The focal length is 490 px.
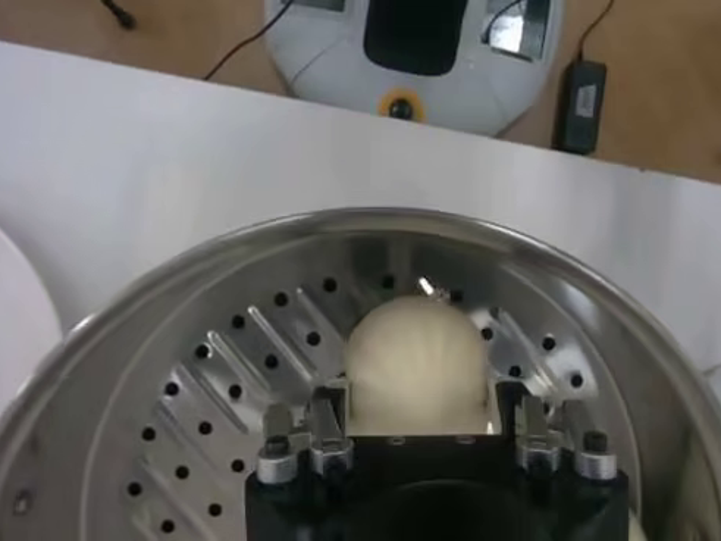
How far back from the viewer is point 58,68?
0.38m

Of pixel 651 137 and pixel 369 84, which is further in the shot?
pixel 651 137

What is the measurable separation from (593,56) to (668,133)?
0.26m

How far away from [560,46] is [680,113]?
1.109ft

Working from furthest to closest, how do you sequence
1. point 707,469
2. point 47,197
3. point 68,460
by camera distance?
point 47,197, point 68,460, point 707,469

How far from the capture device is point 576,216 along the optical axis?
0.39 meters

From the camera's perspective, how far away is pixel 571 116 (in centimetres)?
103.8

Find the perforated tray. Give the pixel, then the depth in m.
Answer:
(219, 382), 0.239 m

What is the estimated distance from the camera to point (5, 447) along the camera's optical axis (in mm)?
178

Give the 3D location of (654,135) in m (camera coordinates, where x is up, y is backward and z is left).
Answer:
(0.321, -1.101, -0.700)

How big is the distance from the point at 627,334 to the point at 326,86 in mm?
788

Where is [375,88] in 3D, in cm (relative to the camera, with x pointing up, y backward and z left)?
(32.5, -87.4, -2.8)

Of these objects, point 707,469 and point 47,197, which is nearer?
point 707,469

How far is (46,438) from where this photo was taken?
0.19 metres

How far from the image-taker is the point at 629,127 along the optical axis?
1.10 metres

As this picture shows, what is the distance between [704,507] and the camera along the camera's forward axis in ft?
0.61

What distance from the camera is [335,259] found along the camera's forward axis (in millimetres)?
232

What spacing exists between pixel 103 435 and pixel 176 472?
41mm
